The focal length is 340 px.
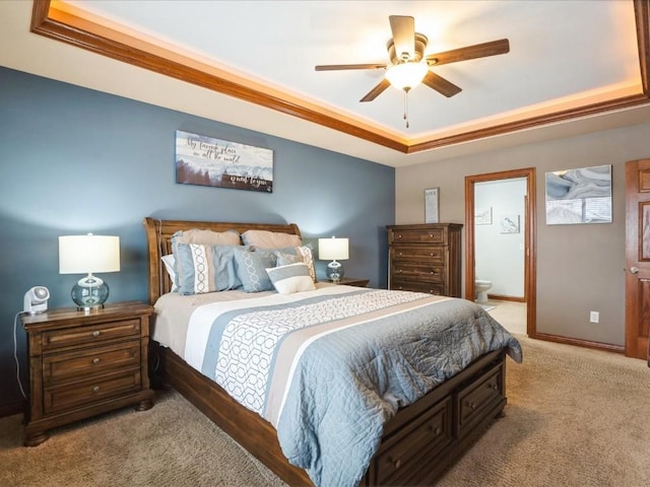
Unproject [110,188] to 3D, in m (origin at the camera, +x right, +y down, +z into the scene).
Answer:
(-1.72, -0.44, 2.71)

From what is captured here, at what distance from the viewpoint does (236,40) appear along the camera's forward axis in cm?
231

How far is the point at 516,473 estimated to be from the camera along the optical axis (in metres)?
1.72

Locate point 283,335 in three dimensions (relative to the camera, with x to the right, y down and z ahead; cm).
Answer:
(-19, 43, 158)

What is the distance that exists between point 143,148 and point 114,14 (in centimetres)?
104

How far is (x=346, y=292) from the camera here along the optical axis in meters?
2.80

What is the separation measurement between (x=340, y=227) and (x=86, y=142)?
115 inches

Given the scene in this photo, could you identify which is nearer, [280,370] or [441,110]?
[280,370]

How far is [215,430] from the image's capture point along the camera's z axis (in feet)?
6.92

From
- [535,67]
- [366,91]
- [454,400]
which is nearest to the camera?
[454,400]

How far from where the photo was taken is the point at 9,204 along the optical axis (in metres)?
2.31

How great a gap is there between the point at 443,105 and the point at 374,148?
3.63 ft

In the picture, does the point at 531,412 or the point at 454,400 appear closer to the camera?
the point at 454,400

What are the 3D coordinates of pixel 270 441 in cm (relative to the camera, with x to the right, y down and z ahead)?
(-26, 96, 163)

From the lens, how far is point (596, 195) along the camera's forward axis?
366 centimetres

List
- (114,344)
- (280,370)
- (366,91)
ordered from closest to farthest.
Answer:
(280,370) → (114,344) → (366,91)

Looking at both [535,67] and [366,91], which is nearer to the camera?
[535,67]

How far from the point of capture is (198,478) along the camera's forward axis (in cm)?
169

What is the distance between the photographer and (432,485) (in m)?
1.63

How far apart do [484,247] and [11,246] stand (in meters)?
7.14

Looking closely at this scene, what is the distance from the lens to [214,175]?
10.9 feet

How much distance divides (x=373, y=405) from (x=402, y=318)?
0.67 meters

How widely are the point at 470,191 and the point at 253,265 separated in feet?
11.0
